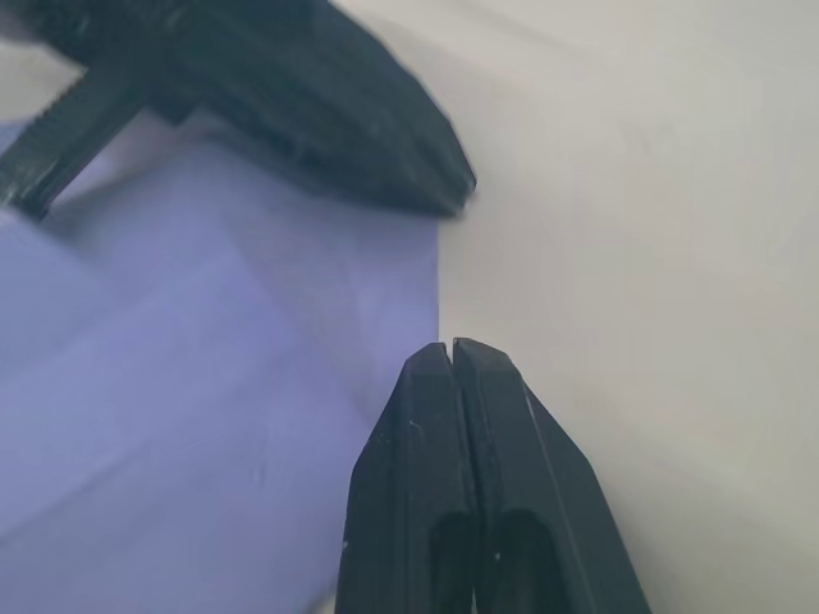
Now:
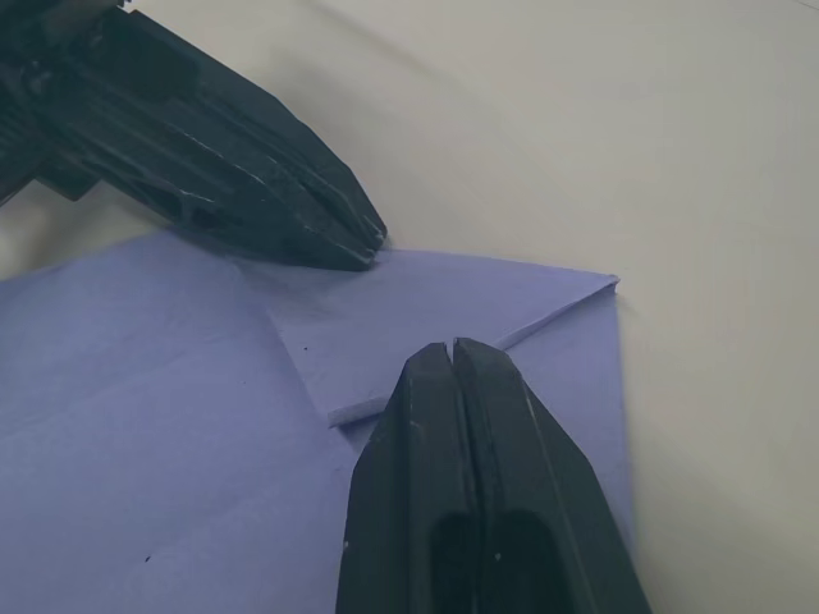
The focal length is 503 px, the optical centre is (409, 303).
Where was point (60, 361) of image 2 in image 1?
out of view
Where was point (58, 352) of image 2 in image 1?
out of view
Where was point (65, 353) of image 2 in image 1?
out of view
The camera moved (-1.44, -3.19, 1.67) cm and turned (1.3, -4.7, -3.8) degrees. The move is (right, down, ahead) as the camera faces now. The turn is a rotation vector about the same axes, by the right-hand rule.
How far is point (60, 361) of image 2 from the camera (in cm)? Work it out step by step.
Same point in image 1: out of view, so can't triangulate
Depth by eye ≈ 10.9 cm
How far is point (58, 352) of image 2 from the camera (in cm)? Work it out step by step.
Same point in image 1: out of view, so can't triangulate
Depth by eye ≈ 11.0 cm
